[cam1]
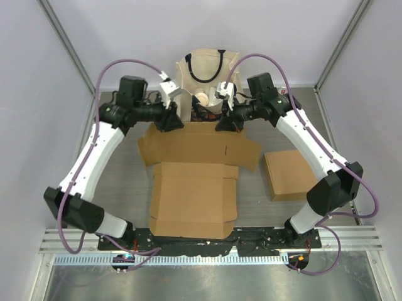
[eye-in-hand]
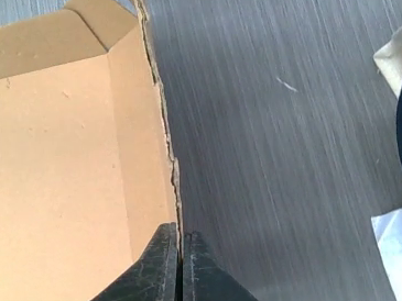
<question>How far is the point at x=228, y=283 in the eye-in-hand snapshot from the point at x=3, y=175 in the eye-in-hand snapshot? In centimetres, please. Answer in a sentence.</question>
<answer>A straight line from the point at x=228, y=283 in the eye-in-hand snapshot to the point at x=3, y=175 in the eye-in-hand snapshot would be 37.8 cm long.</answer>
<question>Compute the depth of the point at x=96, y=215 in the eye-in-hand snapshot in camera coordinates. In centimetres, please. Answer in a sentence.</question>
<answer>The camera sees the point at x=96, y=215 in the eye-in-hand snapshot at a depth of 39.9 cm.</answer>
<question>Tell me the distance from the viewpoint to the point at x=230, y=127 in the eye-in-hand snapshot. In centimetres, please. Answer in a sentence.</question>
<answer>Looking through the camera, the point at x=230, y=127 in the eye-in-hand snapshot is about 42.5 cm away.</answer>
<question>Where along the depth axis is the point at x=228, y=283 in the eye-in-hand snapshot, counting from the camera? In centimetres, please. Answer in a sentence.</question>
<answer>The point at x=228, y=283 in the eye-in-hand snapshot sits 9.3 cm from the camera.</answer>
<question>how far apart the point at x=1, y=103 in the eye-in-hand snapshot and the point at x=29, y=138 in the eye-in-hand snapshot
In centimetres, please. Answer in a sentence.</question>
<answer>In the real scene, the point at x=1, y=103 in the eye-in-hand snapshot and the point at x=29, y=138 in the eye-in-hand snapshot are separated by 4.9 cm, point to point.</answer>
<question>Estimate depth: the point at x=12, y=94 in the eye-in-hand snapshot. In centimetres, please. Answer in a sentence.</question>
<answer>The point at x=12, y=94 in the eye-in-hand snapshot appears at a camera distance of 43.4 cm.</answer>
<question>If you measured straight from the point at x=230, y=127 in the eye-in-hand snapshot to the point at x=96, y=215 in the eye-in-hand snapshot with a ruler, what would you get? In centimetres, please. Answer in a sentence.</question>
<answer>The point at x=230, y=127 in the eye-in-hand snapshot and the point at x=96, y=215 in the eye-in-hand snapshot are 15.5 cm apart.</answer>
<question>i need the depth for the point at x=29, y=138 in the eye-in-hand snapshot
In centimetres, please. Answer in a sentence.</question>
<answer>The estimated depth of the point at x=29, y=138 in the eye-in-hand snapshot from the camera is 42.2 cm.</answer>
